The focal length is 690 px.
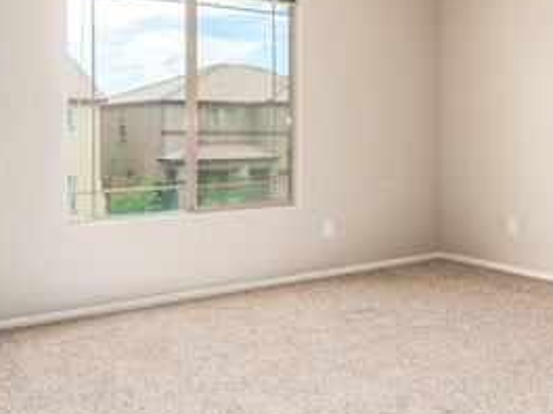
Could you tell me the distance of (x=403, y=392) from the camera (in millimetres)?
2869

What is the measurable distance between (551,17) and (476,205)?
5.08 feet

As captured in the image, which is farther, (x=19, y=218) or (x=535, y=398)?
(x=19, y=218)

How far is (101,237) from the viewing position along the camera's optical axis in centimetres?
424

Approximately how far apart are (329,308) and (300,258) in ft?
2.73

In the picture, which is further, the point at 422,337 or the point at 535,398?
the point at 422,337

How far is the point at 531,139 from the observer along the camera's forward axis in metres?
4.75

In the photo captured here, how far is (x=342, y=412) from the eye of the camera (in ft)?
8.87

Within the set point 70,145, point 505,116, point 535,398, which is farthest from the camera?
point 505,116

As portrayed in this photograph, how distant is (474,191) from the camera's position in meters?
5.25

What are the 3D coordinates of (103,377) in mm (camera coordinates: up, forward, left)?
(-708, 3213, 711)

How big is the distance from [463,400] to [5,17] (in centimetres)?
302

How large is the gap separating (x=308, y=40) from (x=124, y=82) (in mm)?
1314

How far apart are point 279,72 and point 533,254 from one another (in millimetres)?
2227

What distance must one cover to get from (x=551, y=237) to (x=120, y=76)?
3.04 metres

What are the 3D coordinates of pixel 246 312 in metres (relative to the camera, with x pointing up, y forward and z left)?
(-0.59, 4.15, 0.15)

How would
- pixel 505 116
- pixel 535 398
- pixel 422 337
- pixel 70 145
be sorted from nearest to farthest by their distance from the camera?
1. pixel 535 398
2. pixel 422 337
3. pixel 70 145
4. pixel 505 116

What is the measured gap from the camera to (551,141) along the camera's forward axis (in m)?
4.60

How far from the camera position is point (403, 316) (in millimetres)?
3941

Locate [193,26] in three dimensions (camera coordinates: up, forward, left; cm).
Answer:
(118, 448, 52)

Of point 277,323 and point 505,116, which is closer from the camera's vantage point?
point 277,323

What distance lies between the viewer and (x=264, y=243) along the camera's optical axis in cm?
480

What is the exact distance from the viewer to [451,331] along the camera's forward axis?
3.63m
